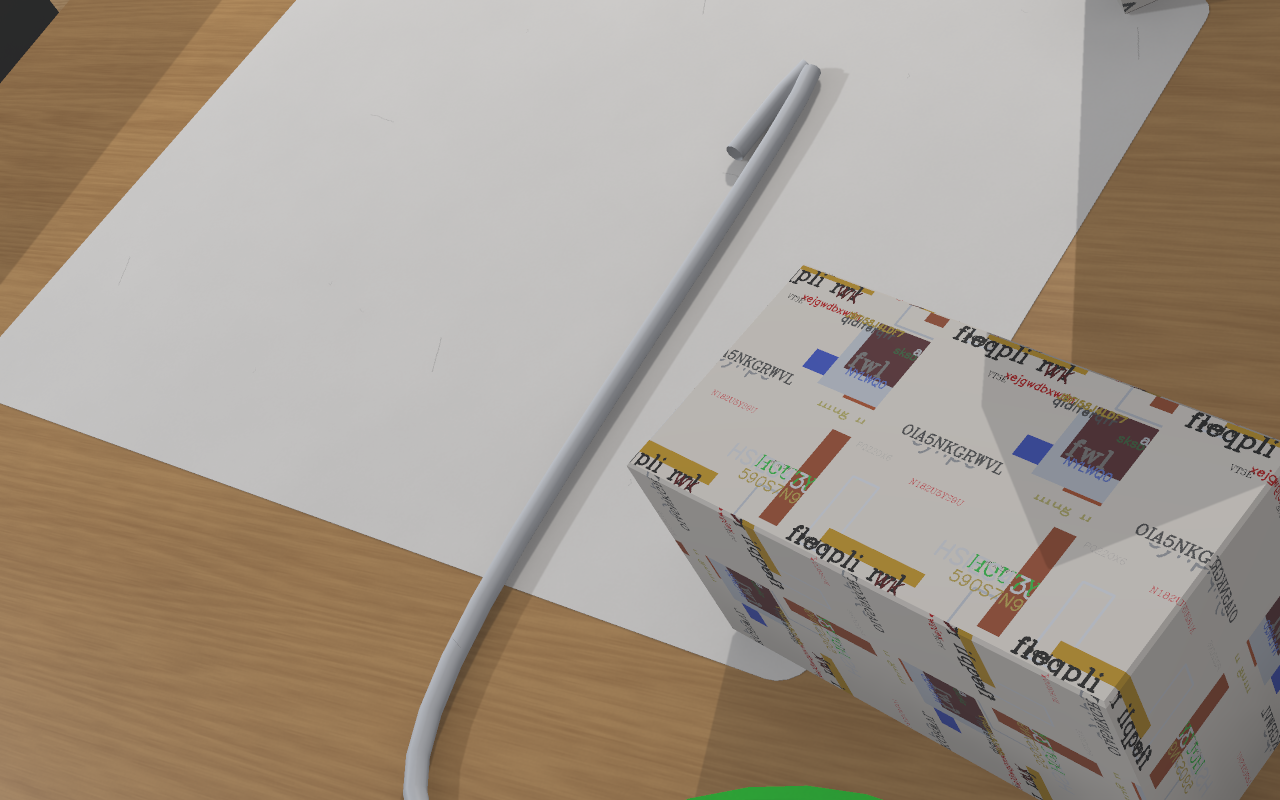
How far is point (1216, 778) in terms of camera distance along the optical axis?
0.403 meters

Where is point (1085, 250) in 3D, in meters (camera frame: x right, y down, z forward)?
(0.118, -0.040, 0.532)

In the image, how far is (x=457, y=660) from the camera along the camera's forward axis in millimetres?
521

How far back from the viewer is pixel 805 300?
461 millimetres

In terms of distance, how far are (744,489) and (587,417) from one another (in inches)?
5.26

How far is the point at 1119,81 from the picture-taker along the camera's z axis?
56.9 centimetres

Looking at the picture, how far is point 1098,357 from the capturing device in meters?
0.506

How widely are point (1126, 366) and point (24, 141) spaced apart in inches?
19.13

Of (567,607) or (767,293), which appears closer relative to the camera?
(567,607)

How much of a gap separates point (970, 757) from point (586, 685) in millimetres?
107

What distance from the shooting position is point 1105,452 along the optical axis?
399 mm

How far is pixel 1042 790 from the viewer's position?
16.74 inches

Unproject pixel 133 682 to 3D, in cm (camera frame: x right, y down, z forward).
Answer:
(-14.5, 8.1, 57.2)

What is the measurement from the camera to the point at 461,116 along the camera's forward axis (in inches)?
27.15

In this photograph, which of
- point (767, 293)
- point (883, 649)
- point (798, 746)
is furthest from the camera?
point (767, 293)

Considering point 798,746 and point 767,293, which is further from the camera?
point 767,293

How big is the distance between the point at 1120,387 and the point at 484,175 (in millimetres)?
304

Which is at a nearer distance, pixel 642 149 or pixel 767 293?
pixel 767 293

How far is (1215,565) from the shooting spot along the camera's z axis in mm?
373

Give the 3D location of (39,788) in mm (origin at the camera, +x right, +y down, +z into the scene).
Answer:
(-168, 109, 560)

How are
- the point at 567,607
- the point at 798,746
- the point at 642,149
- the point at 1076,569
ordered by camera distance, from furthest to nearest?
the point at 642,149
the point at 567,607
the point at 798,746
the point at 1076,569

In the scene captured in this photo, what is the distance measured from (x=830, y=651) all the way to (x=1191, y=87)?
208 mm

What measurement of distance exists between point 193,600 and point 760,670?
0.617 ft
